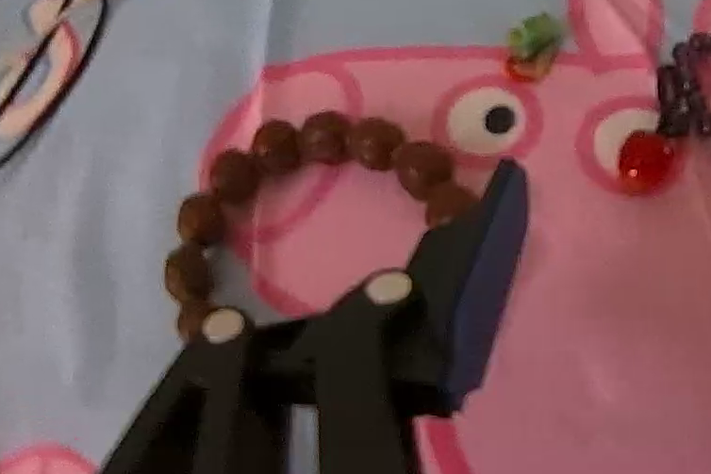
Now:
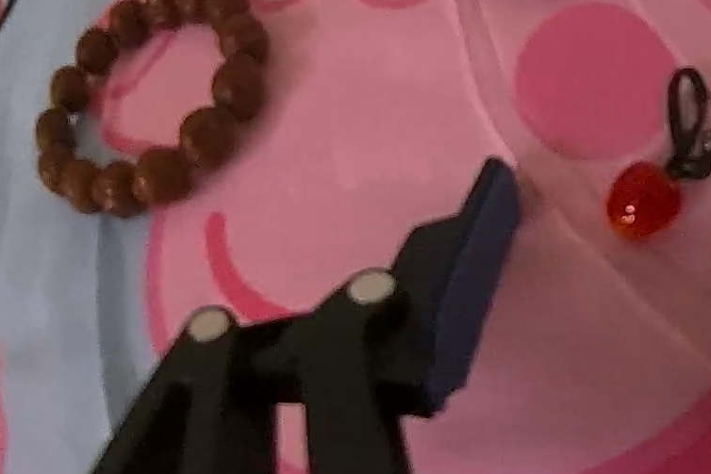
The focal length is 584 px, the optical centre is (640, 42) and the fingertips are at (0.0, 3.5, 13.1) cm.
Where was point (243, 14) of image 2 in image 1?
[449, 181]
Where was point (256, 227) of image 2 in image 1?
[497, 437]
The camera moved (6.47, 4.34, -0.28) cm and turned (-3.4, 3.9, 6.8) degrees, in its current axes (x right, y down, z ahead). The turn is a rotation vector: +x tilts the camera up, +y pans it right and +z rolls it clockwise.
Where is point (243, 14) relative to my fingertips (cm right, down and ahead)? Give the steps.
Match in image 1: (449, 181)
Lens distortion: too large to triangulate
Depth ≈ 14.5 cm
Right of the camera ≈ -11.9 cm
Down from the camera ≈ -0.8 cm
Offset = (right, down, depth) - fingertips = (-11.9, -0.8, 14.5) - (0.0, 3.5, 13.1) = (-11.9, -4.3, 1.4) cm
Is that point where the fingertips would close? no
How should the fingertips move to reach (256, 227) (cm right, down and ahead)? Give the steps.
Match in image 1: (497, 437)
Lens distortion: too large to triangulate
Depth ≈ 11.4 cm
Right of the camera ≈ -9.4 cm
Down from the camera ≈ 4.5 cm
Offset = (right, down, depth) - fingertips = (-9.4, 4.5, 11.4) - (0.0, 3.5, 13.1) = (-9.4, 1.0, -1.7) cm
Is that point where the fingertips would close? no
